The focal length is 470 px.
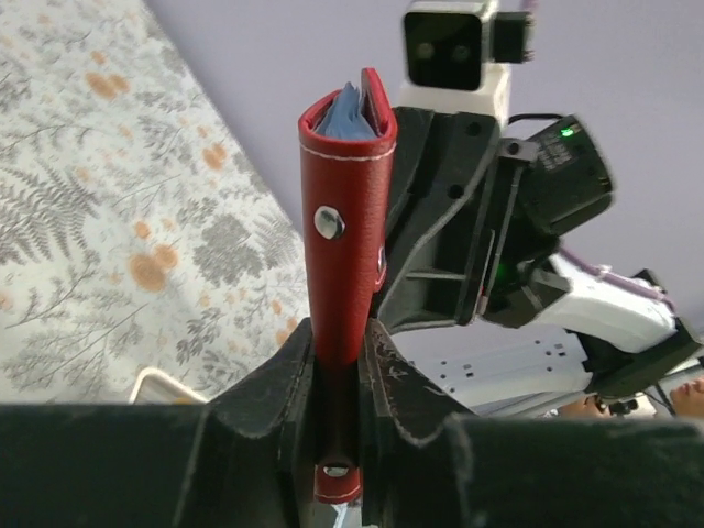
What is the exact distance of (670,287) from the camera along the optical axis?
30.69 inches

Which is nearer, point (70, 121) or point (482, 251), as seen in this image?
point (482, 251)

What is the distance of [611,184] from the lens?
0.939 feet

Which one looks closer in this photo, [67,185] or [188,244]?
[67,185]

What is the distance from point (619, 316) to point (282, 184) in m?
0.598

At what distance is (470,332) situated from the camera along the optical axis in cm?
86.2

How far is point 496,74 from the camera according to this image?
246 mm

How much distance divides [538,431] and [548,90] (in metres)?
0.797

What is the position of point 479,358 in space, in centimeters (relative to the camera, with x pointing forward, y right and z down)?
(54.4, 14.6, 10.8)

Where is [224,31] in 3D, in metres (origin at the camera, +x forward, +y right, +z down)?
(0.801, -0.216, -0.395)

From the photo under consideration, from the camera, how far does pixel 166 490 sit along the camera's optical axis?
0.031 metres

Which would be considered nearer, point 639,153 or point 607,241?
point 639,153

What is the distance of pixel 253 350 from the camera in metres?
0.587

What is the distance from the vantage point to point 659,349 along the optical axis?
0.465 metres

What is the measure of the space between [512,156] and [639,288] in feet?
0.996

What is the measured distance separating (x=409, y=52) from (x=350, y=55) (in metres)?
0.572

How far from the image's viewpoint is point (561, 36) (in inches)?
27.40
